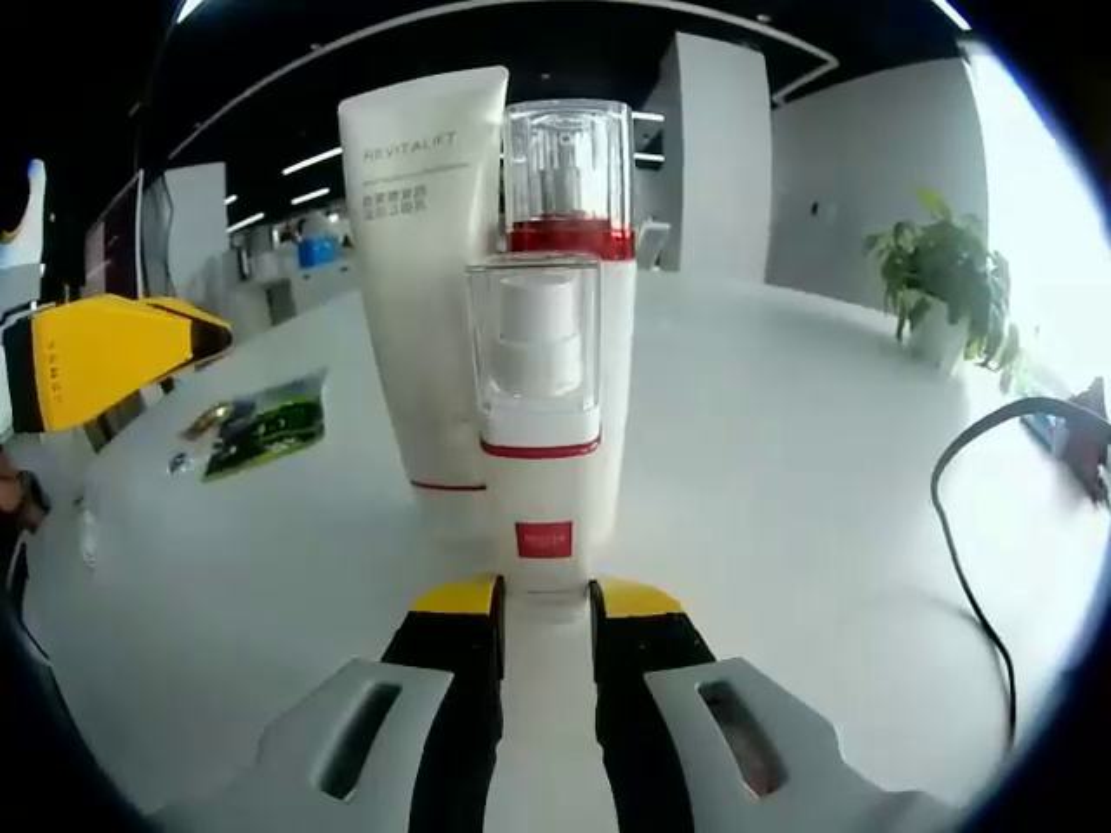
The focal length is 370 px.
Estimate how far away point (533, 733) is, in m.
0.085
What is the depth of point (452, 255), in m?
0.103
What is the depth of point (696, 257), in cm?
233.1
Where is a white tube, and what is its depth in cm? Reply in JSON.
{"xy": [422, 139], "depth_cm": 8.6}
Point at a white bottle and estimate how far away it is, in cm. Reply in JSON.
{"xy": [533, 302], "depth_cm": 7.5}
